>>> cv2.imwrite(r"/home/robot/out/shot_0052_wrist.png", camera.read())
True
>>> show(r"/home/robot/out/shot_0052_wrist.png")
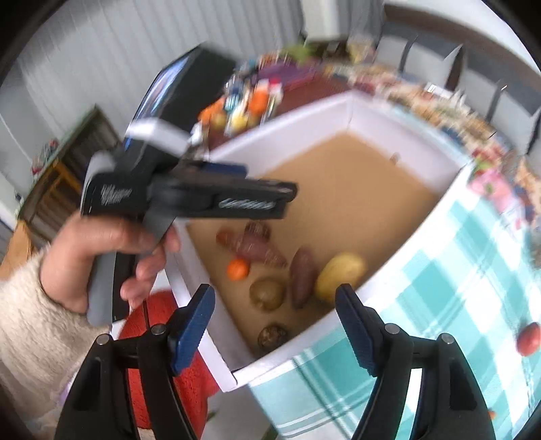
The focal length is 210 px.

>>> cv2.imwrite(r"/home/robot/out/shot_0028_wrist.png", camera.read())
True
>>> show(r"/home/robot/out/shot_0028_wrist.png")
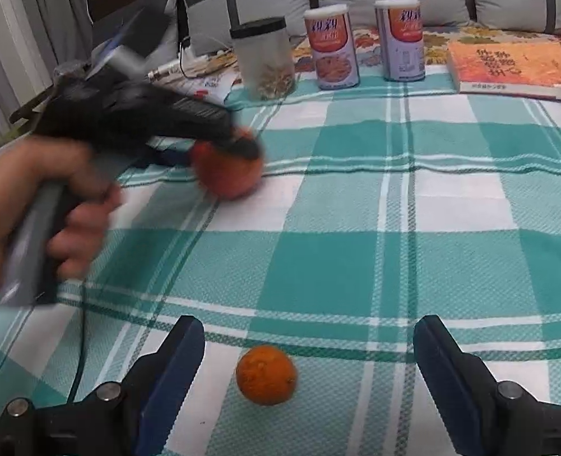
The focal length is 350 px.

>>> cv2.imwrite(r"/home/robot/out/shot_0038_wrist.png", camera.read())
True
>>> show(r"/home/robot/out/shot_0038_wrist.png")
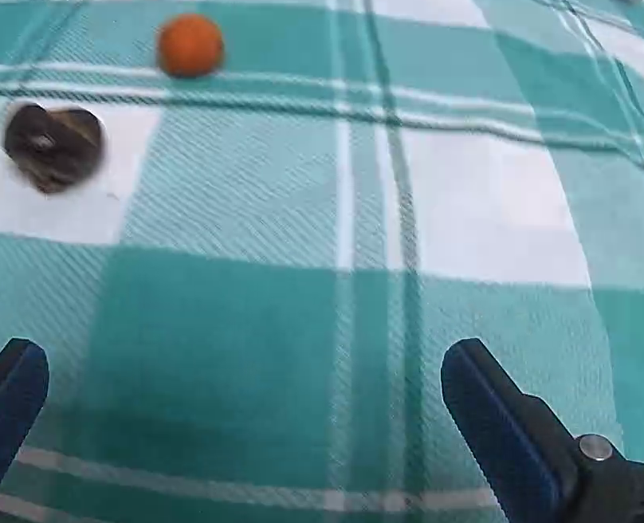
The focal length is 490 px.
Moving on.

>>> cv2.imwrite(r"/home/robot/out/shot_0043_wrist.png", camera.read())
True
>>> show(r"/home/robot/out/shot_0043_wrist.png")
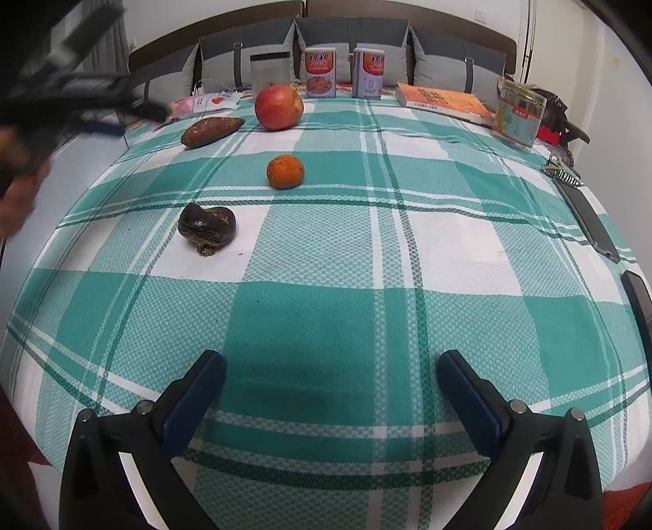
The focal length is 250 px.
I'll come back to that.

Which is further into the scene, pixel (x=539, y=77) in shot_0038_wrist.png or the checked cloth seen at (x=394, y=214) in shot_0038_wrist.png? The more distant is pixel (x=539, y=77) in shot_0038_wrist.png.
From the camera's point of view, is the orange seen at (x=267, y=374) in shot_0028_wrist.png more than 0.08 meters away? yes
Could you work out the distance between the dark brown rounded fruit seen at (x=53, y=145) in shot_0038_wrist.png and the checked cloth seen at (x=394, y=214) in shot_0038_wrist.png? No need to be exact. Looks like 0.13 meters.
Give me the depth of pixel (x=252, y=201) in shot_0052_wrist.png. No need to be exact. Its depth is about 0.13 meters.
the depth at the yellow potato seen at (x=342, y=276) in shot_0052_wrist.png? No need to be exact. Depth: 0.23 meters.
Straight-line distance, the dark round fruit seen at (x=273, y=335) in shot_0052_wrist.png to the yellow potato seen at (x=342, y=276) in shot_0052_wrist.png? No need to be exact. Roughly 0.11 meters in a straight line.
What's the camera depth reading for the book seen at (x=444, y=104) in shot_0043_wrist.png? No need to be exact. Approximately 0.38 meters.
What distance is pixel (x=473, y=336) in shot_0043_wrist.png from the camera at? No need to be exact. Depth: 0.12 meters.
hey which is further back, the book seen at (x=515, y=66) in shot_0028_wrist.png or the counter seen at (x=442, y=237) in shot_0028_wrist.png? The book is farther.
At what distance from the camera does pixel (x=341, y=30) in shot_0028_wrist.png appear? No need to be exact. I'd estimate 0.41 meters.
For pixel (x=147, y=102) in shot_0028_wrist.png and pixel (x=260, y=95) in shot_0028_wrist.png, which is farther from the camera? Farther: pixel (x=260, y=95) in shot_0028_wrist.png
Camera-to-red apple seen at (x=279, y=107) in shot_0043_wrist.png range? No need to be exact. It's roughly 0.26 meters from the lens.
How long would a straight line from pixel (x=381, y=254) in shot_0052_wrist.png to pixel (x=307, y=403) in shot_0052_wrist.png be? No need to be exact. It comes to 0.24 meters.
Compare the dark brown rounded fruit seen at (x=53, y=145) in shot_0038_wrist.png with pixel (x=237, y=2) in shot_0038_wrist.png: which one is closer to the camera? The dark brown rounded fruit seen at (x=53, y=145) in shot_0038_wrist.png sits closer.
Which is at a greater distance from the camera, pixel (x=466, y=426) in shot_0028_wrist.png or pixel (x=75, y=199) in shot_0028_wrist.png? It's pixel (x=75, y=199) in shot_0028_wrist.png.
